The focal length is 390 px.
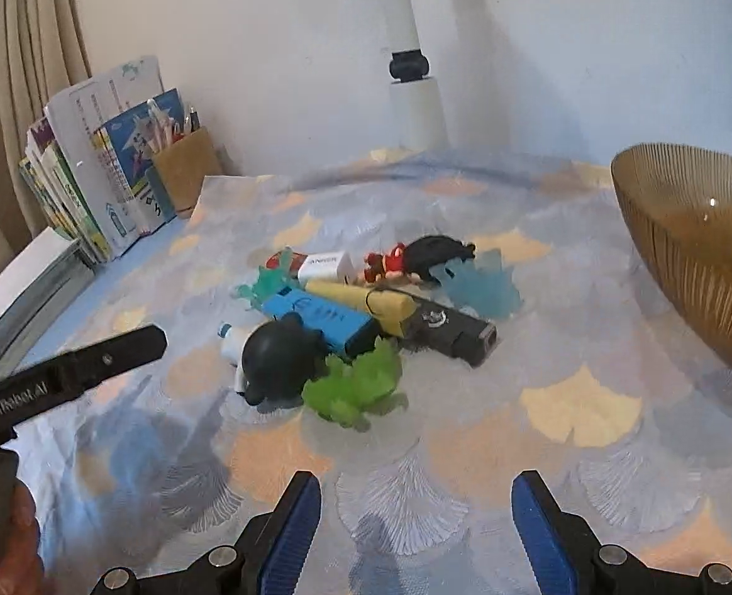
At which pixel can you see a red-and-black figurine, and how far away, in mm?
(409,258), 240 mm

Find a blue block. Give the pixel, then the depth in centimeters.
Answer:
(321, 314), 21.0 centimeters

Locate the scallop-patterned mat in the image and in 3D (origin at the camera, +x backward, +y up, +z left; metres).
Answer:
(579, 412), at (-0.145, -0.047, -0.093)

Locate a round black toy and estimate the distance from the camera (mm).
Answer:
(280, 361), 180 mm

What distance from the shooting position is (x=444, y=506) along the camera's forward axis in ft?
0.426

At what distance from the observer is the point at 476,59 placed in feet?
1.130

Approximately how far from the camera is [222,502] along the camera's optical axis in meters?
0.155

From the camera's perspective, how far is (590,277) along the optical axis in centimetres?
21.7

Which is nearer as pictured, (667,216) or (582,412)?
(582,412)

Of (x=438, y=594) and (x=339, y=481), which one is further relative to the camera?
(x=339, y=481)

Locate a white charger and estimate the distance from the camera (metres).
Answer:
[324, 265], 0.246 metres

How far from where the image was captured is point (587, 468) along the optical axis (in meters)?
0.123

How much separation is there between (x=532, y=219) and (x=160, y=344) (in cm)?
27.3

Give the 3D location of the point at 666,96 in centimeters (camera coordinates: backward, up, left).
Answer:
(-26.1, 22.3, -27.8)

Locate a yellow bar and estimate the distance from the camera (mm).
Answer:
[362,302], 205 mm

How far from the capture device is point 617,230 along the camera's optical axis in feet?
0.830

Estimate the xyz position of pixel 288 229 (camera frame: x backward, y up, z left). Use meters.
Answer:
(-0.367, 0.067, 0.074)

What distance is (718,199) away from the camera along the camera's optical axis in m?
0.208

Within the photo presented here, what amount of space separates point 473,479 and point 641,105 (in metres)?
0.386

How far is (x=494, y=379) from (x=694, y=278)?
4.08 inches

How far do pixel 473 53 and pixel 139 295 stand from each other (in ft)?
1.408

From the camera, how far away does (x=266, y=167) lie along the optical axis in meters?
0.564

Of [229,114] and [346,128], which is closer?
[346,128]
